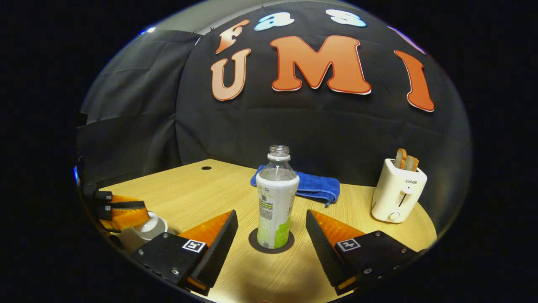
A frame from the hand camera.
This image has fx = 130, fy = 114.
In reality, the bottle is 43 millimetres wide.
The bottle appears at a camera distance of 146 millimetres.
The camera is separated from the dark coaster near (253, 237) by 212 millimetres.
